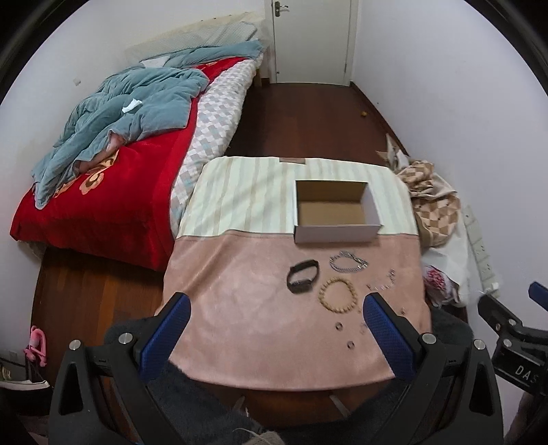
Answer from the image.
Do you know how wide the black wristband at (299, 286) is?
6.2 cm

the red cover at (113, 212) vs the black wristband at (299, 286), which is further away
the red cover

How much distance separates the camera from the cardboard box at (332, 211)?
48.5 cm

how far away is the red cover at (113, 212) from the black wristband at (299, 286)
55.1 cm

